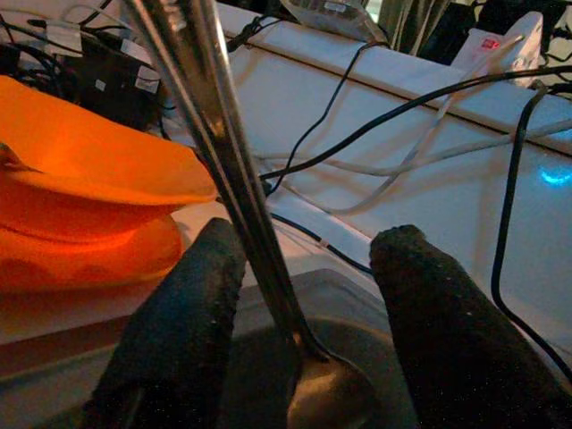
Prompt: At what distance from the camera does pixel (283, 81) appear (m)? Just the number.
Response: 0.477

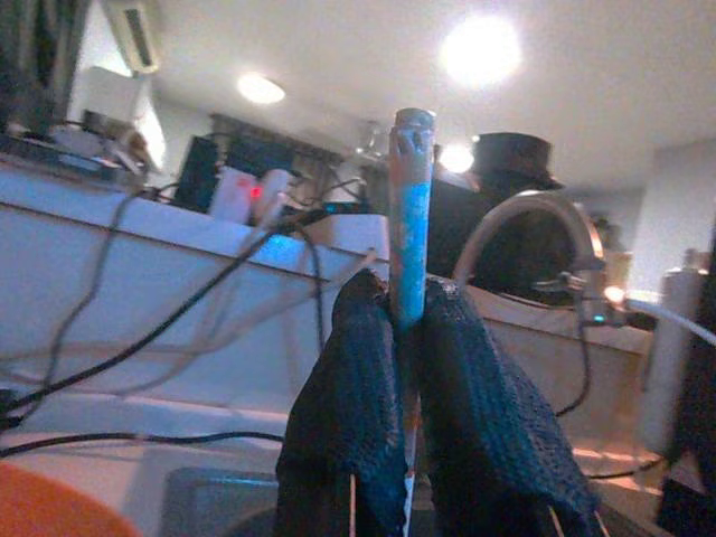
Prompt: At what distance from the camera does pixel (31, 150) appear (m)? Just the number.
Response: 0.372

